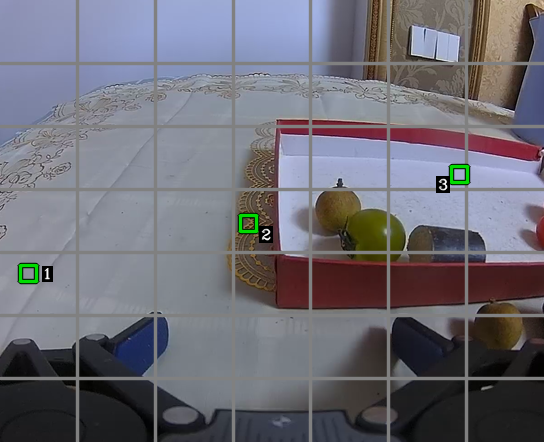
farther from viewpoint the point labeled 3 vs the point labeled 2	the point labeled 3
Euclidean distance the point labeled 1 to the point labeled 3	37 cm
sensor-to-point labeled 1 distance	18 cm
